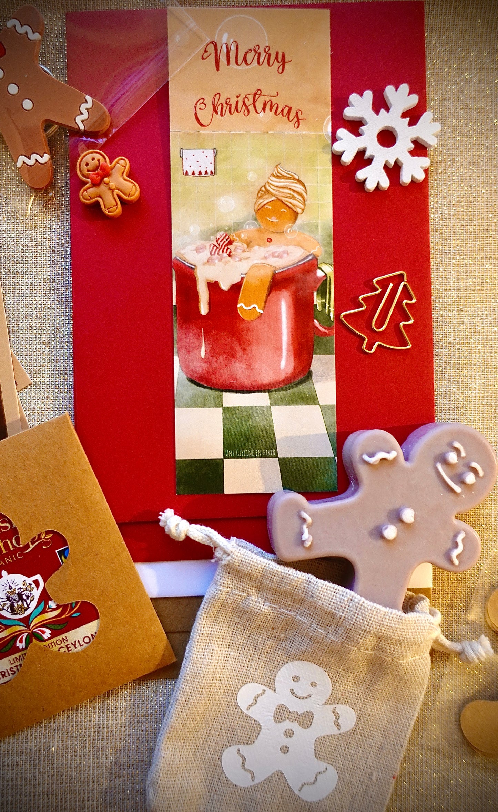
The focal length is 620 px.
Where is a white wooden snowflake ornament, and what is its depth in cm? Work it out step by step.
Pixel: (395, 127)
Edge pixels: (384, 189), (387, 87)
Apparent size = √((387 - 384)² + (189 - 87)²) = 102 px
Actual size ≈ 3.3 cm
Depth = focal length × actual size / apparent size = 620 × 3.3 / 102 = 20.1 cm
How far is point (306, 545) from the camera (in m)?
0.19
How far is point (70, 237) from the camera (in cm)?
20.2
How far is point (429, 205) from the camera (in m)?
0.21
